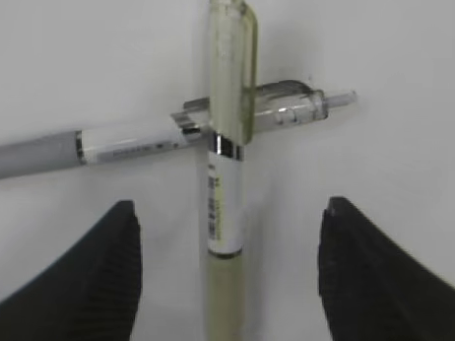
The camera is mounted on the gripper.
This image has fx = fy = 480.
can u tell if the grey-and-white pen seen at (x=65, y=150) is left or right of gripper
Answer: Left.
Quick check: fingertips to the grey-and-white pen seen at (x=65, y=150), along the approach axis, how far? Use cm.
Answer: About 4.1 centimetres.
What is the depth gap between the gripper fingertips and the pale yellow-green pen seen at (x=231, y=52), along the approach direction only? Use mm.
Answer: About 43 millimetres.
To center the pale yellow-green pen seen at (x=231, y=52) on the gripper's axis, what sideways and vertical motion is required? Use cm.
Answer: 0.2 centimetres to the right / 2.8 centimetres up.
